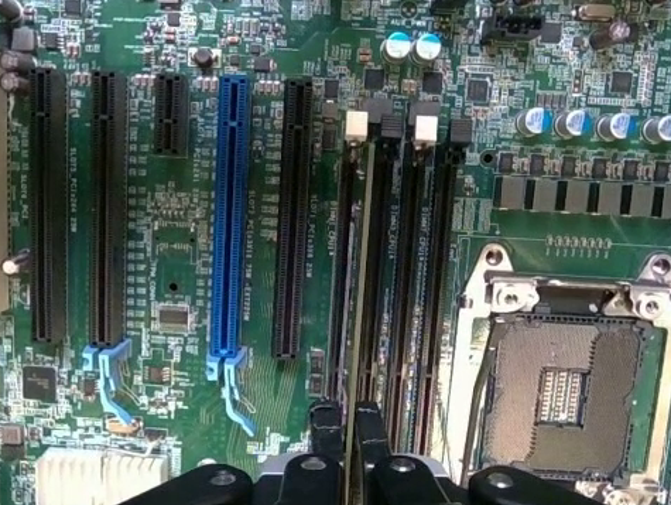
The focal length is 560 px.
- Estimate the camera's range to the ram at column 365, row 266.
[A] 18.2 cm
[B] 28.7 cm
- A
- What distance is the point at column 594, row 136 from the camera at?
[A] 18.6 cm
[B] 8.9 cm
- A
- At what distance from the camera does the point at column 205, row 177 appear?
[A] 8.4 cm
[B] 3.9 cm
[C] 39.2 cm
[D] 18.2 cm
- D
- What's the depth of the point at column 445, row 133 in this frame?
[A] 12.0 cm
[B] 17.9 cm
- B
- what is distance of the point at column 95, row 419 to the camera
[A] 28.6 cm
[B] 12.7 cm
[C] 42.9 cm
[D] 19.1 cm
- D
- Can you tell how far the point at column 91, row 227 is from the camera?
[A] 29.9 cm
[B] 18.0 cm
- B
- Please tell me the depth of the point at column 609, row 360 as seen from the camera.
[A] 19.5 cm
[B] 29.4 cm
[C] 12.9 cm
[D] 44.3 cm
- A
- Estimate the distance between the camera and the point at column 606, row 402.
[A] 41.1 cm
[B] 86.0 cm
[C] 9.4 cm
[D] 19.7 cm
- D
